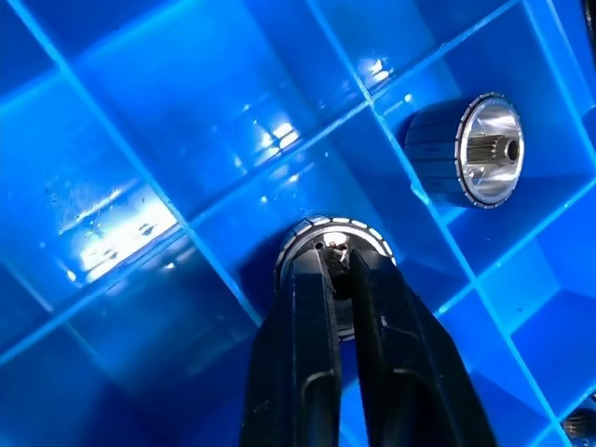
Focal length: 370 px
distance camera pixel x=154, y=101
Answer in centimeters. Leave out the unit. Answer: 10.6
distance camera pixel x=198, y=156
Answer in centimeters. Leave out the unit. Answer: 11.1
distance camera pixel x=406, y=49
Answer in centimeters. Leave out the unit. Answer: 12.4
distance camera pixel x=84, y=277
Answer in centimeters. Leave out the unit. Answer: 10.7
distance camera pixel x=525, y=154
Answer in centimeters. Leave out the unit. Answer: 12.2
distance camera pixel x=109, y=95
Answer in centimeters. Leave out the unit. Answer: 10.3
